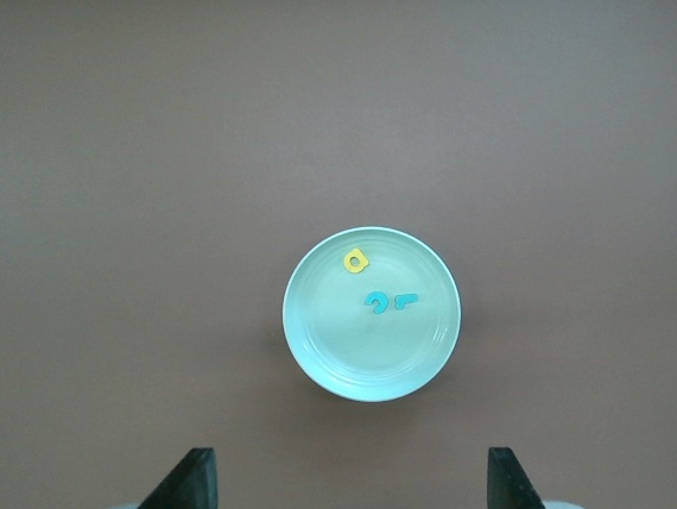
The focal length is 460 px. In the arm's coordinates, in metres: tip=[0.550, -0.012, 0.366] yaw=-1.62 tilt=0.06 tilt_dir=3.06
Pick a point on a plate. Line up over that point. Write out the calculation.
Plate: at (372, 313)
Going straight down, the gripper lands at: (374, 290)
Error right in the image: about -0.003 m
Error up in the image: about -0.027 m
Image right, in the arm's axes = (cos(yaw), sin(yaw)) = (cos(-1.62), sin(-1.62)) = (-0.049, -0.999)
Image up, in the arm's axes = (-sin(yaw), cos(yaw)) = (0.999, -0.049)
Move = error right * image right + error up * image up = -0.003 * (-0.049, -0.999) + (-0.027) * (0.999, -0.049) = (-0.027, 0.004) m
Goal = tip + move = (0.550, -0.012) + (-0.027, 0.004) = (0.523, -0.008) m
Length of the move = sqrt((-0.027)^2 + 0.004^2) = 0.027 m
Already lined up (within 0.02 m)? 0.027 >= 0.02, so no
